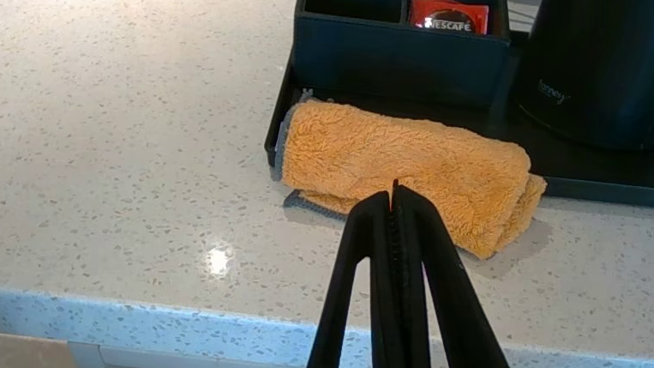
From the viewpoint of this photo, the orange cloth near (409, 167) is 32.0 centimeters away.
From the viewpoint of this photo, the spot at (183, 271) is 29.7 centimeters away.
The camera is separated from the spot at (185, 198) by 34.2 centimeters.
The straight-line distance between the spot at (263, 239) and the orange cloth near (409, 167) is 9.4 centimeters.
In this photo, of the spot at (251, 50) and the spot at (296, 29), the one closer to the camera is the spot at (296, 29).
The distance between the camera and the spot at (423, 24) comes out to 45.4 centimeters.
